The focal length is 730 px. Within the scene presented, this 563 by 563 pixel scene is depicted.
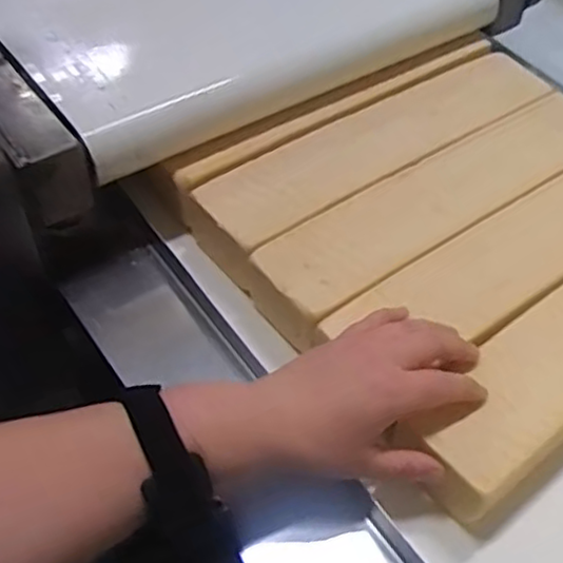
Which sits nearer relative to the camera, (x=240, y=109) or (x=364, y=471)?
(x=364, y=471)

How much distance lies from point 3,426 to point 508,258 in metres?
0.353

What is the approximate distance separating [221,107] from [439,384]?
291 millimetres

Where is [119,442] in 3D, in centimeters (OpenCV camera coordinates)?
(-8.6, 8.7, 39.4)

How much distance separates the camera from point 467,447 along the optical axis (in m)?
0.432

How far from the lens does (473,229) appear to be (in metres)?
0.551

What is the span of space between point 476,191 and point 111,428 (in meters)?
0.340

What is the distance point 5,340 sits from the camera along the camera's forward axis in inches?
29.87

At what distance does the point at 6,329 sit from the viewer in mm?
750

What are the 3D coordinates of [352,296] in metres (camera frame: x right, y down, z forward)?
(0.050, 0.011, 0.501)

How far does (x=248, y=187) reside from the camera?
568mm

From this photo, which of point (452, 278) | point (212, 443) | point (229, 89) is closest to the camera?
point (212, 443)

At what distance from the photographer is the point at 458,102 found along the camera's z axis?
64.0cm

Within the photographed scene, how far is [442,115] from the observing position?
0.625 metres

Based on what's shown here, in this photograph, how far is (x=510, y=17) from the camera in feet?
2.368

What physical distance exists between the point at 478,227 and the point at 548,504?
211mm

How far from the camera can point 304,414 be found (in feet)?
1.328

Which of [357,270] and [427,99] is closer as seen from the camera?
[357,270]

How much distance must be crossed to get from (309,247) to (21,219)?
21.9cm

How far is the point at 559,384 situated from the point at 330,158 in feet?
0.834

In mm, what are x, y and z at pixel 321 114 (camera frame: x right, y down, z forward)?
(35, -142, 629)

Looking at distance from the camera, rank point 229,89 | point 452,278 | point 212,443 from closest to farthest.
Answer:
point 212,443 → point 452,278 → point 229,89

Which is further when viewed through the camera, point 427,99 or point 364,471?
point 427,99
